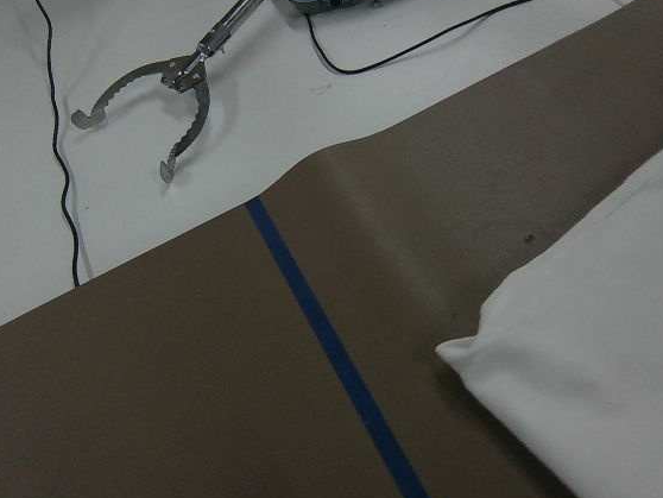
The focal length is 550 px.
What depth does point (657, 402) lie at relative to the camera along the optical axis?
250mm

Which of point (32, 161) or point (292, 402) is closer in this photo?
point (292, 402)

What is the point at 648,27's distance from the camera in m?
0.37

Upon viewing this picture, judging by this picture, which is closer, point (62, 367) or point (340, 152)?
point (62, 367)

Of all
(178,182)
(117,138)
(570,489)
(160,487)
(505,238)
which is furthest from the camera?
(117,138)

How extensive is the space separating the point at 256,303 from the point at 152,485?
106 millimetres

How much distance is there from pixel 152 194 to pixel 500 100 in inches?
12.46

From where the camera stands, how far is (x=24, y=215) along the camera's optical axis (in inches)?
20.57

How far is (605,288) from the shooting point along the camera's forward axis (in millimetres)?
284

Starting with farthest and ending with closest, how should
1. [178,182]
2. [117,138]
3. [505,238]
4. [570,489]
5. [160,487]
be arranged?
[117,138]
[178,182]
[505,238]
[160,487]
[570,489]

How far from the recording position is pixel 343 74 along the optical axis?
55.2cm

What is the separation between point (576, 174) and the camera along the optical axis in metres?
0.32

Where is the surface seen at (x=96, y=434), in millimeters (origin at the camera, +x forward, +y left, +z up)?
(287, 124, -98)

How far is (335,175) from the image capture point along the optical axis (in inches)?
13.70

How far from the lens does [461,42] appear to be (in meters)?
0.55

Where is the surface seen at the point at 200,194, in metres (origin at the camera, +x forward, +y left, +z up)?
(0.500, 0.119, 0.050)

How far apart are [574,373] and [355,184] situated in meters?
0.16

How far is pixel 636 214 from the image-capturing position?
303 mm

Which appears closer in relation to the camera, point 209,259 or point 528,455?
point 528,455

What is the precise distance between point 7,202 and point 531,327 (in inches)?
19.64

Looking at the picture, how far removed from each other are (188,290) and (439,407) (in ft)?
0.51

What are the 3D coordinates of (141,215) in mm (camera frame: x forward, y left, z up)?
(498, 172, 30)

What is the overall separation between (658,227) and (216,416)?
0.827ft
